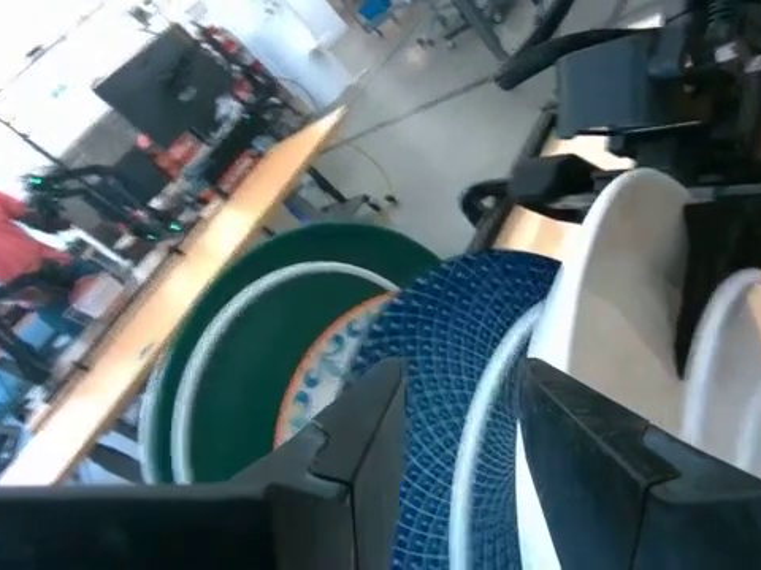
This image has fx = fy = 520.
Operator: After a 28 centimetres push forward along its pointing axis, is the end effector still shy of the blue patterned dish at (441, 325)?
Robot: No
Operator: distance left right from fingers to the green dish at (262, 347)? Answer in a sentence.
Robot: It's 9.7 centimetres left.
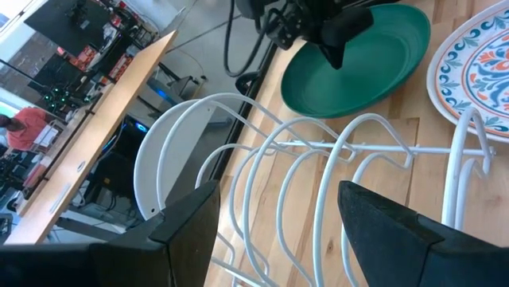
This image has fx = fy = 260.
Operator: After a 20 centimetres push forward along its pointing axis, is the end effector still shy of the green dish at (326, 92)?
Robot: Yes
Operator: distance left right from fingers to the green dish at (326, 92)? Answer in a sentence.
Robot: It's 11.7 centimetres right.
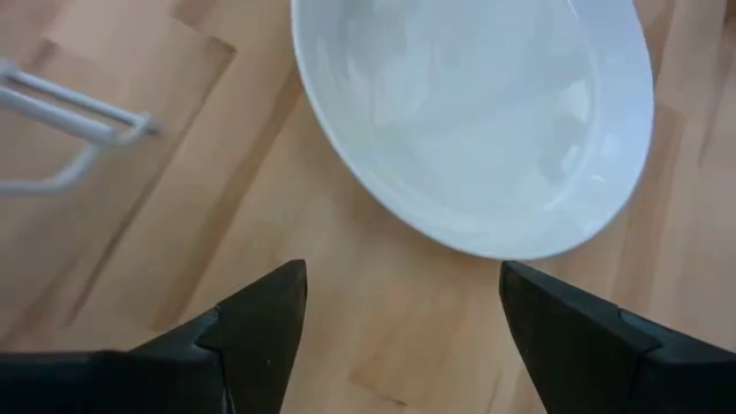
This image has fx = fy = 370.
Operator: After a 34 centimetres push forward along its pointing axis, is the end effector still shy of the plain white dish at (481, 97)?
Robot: No
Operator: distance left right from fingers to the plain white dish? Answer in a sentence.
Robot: It's 5.7 centimetres right.
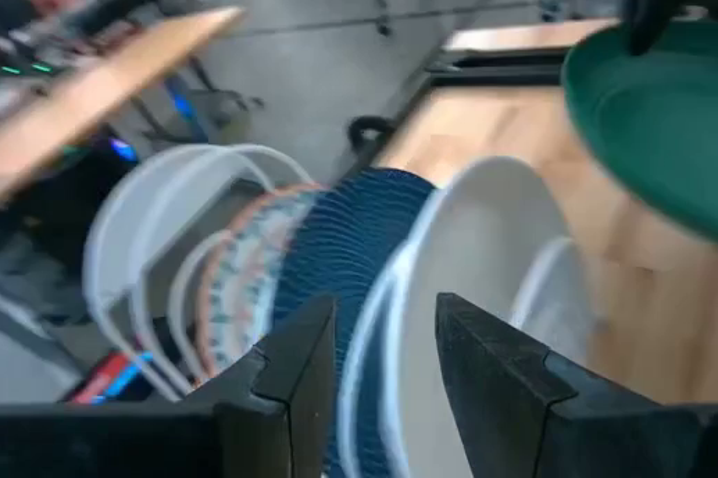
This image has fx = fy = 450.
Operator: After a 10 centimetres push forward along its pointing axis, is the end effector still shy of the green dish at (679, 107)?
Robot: Yes
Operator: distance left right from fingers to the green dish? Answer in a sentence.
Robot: It's 22.5 centimetres right.
